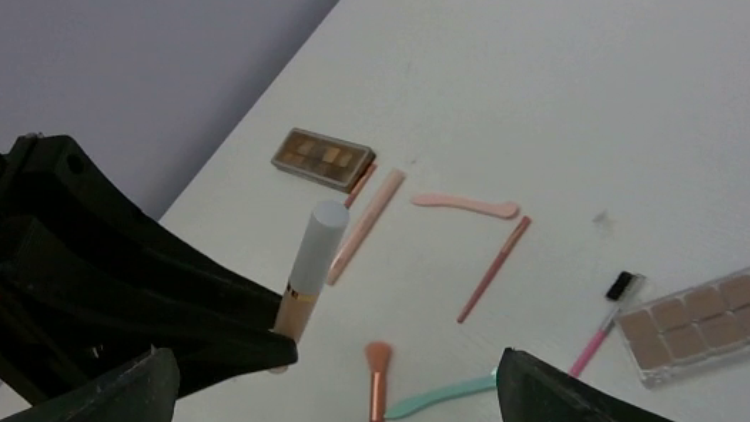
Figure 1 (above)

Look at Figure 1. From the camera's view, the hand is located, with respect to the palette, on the left.
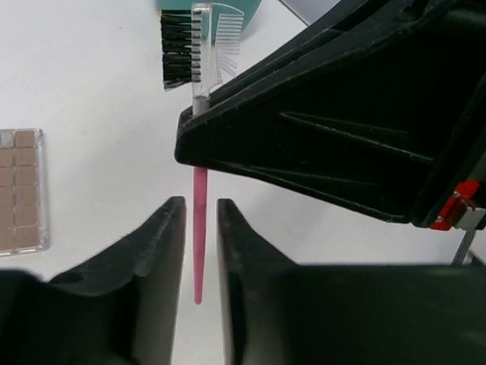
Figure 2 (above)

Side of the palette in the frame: left.
